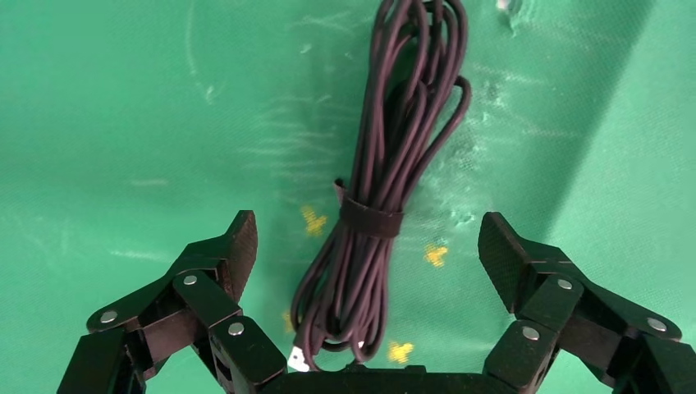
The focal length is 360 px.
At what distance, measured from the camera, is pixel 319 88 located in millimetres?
158

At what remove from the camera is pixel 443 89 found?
0.474 feet

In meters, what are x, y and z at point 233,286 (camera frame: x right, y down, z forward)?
(-0.040, 0.029, 0.124)

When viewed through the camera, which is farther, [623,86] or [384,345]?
[384,345]

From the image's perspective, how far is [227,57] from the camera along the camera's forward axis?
0.511 feet

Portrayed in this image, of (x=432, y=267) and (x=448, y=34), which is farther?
(x=432, y=267)

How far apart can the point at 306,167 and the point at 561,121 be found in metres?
0.12

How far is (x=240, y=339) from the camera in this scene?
8.3cm

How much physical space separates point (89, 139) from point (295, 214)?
0.344 ft

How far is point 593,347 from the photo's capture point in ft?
0.33

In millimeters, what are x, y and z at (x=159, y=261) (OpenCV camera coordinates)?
(-101, 32, 189)

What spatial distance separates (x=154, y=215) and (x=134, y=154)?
3.2cm

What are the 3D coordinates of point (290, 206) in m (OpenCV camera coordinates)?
(-0.029, 0.002, 0.176)

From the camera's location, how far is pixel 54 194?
0.18 meters

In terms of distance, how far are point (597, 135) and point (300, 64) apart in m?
0.14

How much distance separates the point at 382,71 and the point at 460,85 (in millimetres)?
36

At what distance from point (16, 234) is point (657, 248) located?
33.0cm

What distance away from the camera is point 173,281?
10.6cm

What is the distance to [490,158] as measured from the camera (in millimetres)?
166

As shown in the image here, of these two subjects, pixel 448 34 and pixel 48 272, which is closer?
pixel 448 34

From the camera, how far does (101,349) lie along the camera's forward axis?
0.269 ft
